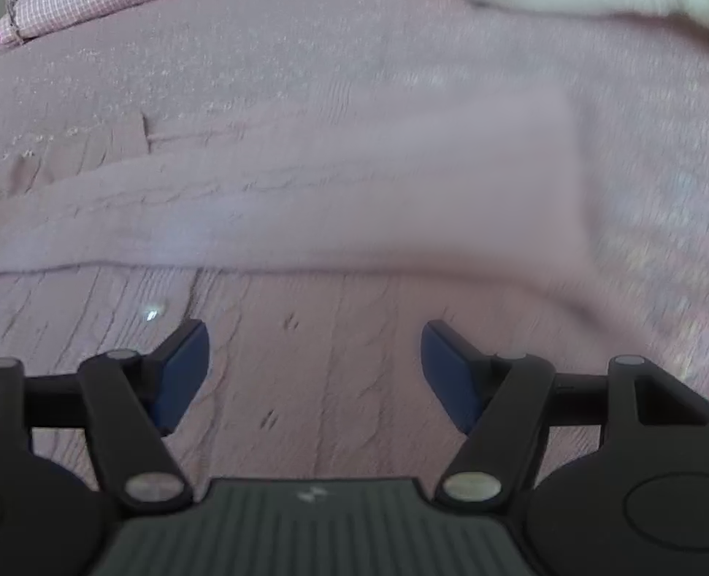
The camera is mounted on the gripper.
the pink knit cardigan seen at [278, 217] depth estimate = 292 millimetres
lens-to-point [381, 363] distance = 213 millimetres
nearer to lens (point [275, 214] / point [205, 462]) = point [205, 462]
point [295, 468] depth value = 185 millimetres
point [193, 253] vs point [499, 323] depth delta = 63 millimetres
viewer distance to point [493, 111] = 320 millimetres
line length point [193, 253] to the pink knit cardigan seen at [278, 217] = 50 millimetres
